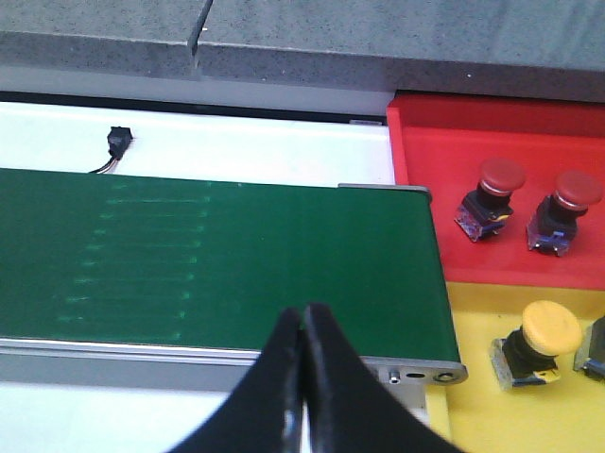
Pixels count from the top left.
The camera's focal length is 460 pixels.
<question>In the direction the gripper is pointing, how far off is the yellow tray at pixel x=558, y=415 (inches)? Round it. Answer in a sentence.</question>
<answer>Ignoring sideways offset, the yellow tray at pixel x=558, y=415 is ahead of the fingertips along the approach axis by 7 in.</answer>
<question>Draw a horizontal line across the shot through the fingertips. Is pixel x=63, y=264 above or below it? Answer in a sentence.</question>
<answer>In the shot, pixel x=63, y=264 is above the fingertips.</answer>
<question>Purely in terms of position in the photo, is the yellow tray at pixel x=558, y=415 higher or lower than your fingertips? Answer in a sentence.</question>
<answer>The yellow tray at pixel x=558, y=415 is lower in the photo.</answer>
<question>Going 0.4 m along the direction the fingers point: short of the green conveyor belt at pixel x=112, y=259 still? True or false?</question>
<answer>false</answer>
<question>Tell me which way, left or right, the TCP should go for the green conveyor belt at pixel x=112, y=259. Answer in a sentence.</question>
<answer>Relative to the gripper, the green conveyor belt at pixel x=112, y=259 is on the left.</answer>
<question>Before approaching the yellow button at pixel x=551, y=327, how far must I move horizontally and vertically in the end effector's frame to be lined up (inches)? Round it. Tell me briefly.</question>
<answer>You'd move 6 in right and 4 in down.</answer>
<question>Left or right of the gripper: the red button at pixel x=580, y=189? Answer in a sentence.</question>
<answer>Relative to my fingers, the red button at pixel x=580, y=189 is on my right.</answer>
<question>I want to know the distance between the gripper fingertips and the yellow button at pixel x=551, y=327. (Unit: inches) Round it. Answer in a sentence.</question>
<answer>The straight-line distance between the gripper tips and the yellow button at pixel x=551, y=327 is 10 in.</answer>
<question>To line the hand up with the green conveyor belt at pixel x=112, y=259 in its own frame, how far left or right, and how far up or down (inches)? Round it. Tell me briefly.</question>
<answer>Go 5 in left and 3 in down.</answer>
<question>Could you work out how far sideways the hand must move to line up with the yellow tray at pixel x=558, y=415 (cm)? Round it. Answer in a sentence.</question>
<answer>The side offset from the fingertips to the yellow tray at pixel x=558, y=415 works out to 18 cm right.</answer>
